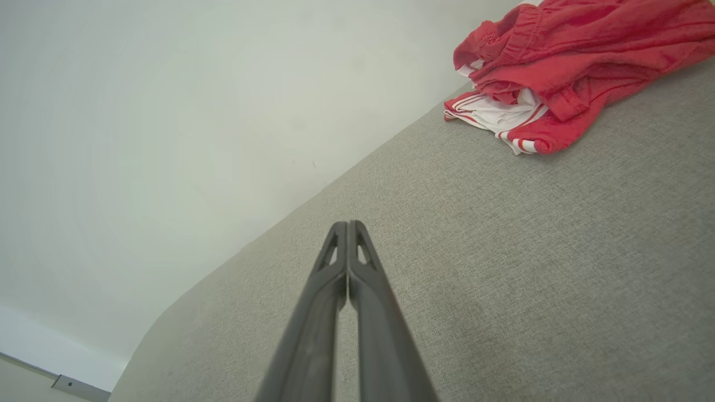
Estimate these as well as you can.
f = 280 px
Estimate the true distance between the point at x=513, y=305 and the point at x=165, y=336. (in inches) Answer: 22.5 inches
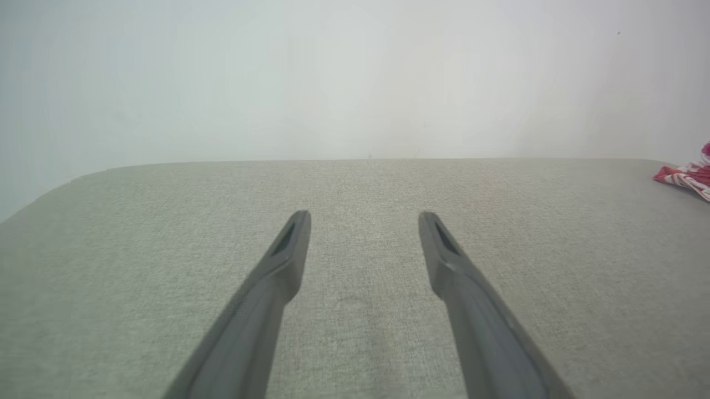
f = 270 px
Estimate the true distance between the point at x=215, y=270 and the point at x=220, y=105. (in inches) Answer: 15.8 inches
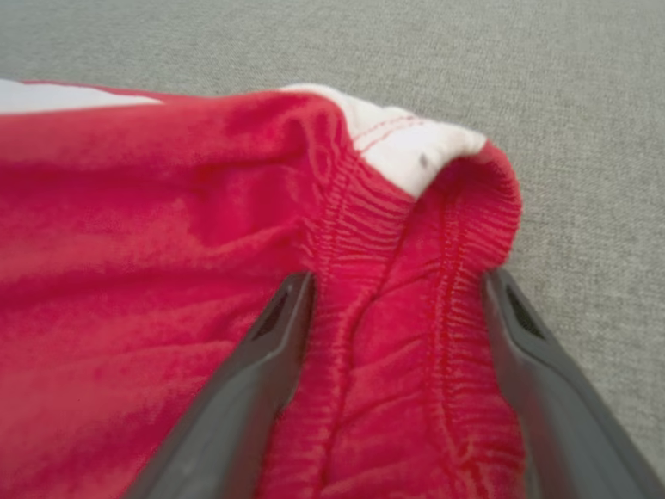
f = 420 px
Estimate the true distance between the point at x=35, y=438 and the point at x=493, y=308. (in inches) Answer: 4.1 inches
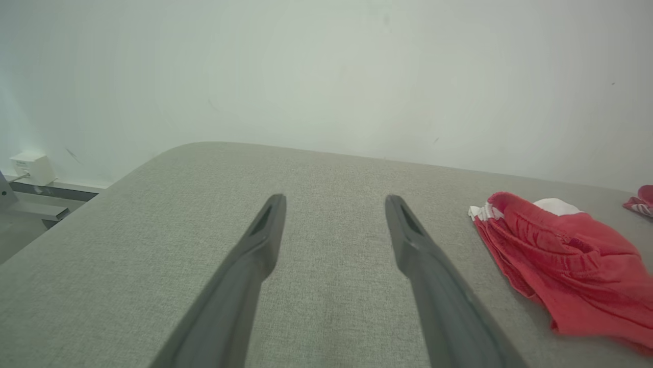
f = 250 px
Estimate the true distance between the point at x=547, y=284 and the point at x=96, y=124. (in inches) Answer: 39.6 inches
